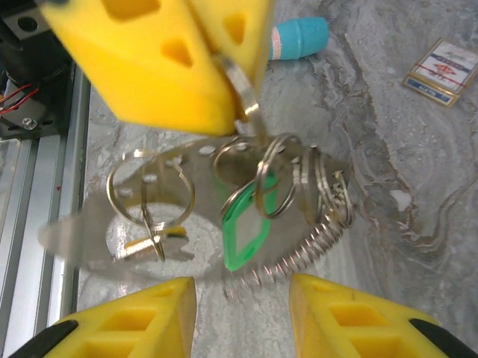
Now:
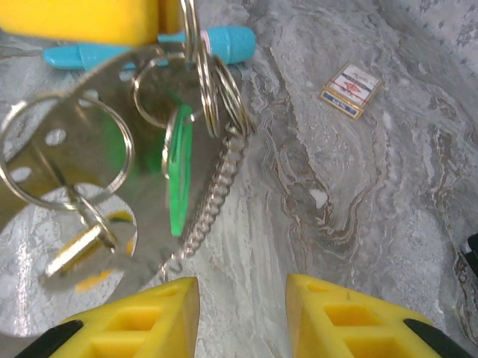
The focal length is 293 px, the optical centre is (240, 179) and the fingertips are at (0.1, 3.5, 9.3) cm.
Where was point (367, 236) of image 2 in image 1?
[461, 243]
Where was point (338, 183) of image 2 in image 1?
[425, 183]
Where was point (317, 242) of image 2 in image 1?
[398, 248]
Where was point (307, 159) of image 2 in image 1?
[387, 157]
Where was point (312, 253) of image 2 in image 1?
[393, 261]
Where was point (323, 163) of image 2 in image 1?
[407, 160]
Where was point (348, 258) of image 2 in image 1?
[436, 268]
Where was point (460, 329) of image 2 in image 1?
out of view
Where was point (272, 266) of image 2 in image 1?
[347, 272]
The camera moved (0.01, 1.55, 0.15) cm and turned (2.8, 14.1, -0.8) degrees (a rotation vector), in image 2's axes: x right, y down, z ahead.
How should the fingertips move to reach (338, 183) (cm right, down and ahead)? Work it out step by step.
Match in image 1: (425, 183)
Lens distortion: small
Corrected for the turn = (425, 183) rotated by (-2.8, -14.1, 0.8) degrees = (336, 198)
Parallax in y = 198 − 183 = 15 px
Pixels from centre = 198 − 179 = 19 px
Depth = (focal length × move down − pixels from centre × move ahead) ÷ parallax = (293 × 1.55 − 19 × 0.15) ÷ 15 = (454.15 − 2.85) ÷ 15 = 451.3 ÷ 15 = 30.1 cm
Right of the camera ≈ 10.2 cm
Down from the camera ≈ 0.5 cm
Offset = (right, down, depth) − fingertips = (10.2, 0.5, 30.1) − (0.1, 3.5, 9.3) = (10.1, -3.0, 20.8) cm
Between the fingers? no
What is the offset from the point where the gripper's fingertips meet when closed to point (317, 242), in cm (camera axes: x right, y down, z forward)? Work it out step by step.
Match in image 1: (398, 248)
Lens distortion: small
Corrected for the turn = (398, 248) rotated by (-2.8, -14.1, 0.8) degrees = (315, 258)
Parallax in y = 258 − 242 = 16 px
Pixels from centre = 258 − 179 = 79 px
Depth = (focal length × move down − pixels from centre × move ahead) ÷ parallax = (293 × 1.55 − 79 × 0.15) ÷ 16 = (454.15 − 11.85) ÷ 16 = 442.3 ÷ 16 = 27.6 cm
Right of the camera = (x − centre x) × depth ÷ focal length = (317 − 240) × 27.6 ÷ 293 = 7.3 cm
Down from the camera = (y − centre y) × depth ÷ focal length = (242 − 179) × 27.6 ÷ 293 = 5.9 cm
Offset = (right, down, depth) − fingertips = (7.3, 5.9, 27.6) − (0.1, 3.5, 9.3) = (7.2, 2.4, 18.3) cm
Between the fingers? no
